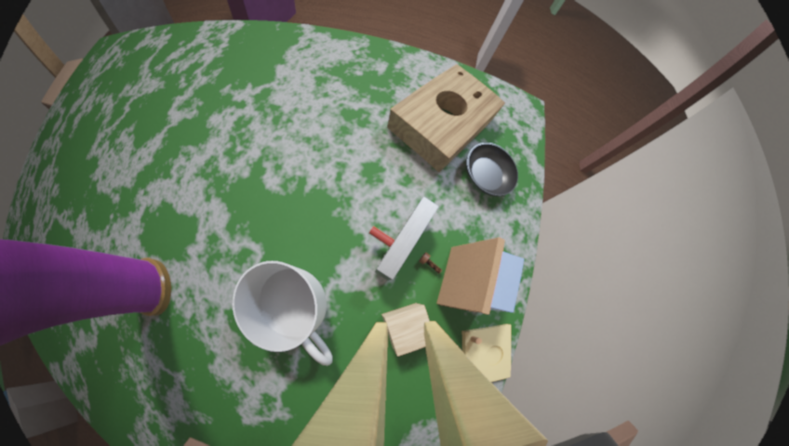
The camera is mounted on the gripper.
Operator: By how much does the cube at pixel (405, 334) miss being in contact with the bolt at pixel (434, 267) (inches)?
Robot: 1.9
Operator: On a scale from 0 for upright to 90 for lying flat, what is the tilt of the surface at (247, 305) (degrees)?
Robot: 0
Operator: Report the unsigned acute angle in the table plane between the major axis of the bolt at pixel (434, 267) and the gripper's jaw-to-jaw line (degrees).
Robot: 41
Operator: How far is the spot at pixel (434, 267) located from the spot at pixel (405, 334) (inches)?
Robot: 3.9
